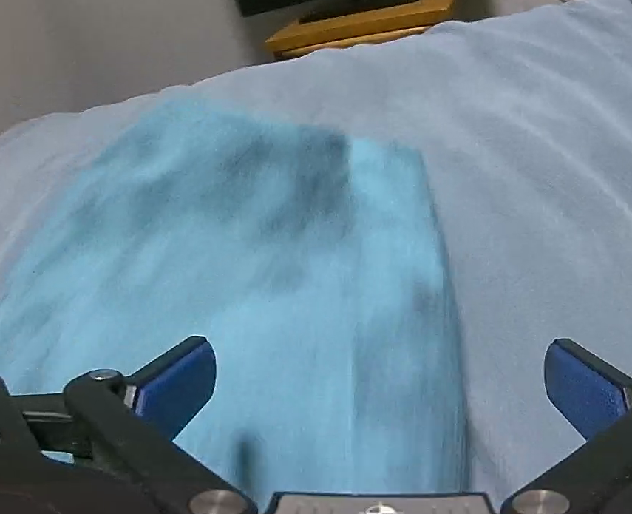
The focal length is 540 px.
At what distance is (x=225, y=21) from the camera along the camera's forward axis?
5.985 feet

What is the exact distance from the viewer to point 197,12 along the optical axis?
1.82 m

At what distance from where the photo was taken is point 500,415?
0.30 m

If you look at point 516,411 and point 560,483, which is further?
point 516,411

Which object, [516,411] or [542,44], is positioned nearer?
[516,411]

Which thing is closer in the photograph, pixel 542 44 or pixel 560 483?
pixel 560 483

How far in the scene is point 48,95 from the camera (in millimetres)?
2095

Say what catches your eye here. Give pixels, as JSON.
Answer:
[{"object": "garment", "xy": [244, 259]}]

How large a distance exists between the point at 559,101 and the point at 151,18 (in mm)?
1744

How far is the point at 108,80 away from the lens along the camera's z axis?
205.2 centimetres

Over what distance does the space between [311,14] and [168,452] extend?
72.17 inches

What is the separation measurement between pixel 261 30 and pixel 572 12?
4.384 ft

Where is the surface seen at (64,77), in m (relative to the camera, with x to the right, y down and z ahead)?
(-1.101, -0.738, 2.082)

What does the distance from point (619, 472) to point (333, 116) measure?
0.70 meters

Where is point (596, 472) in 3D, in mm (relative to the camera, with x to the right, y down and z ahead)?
(36, 29, 61)

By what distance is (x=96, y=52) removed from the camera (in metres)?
1.99

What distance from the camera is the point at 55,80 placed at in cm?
207.7

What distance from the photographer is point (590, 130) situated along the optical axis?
0.50 metres
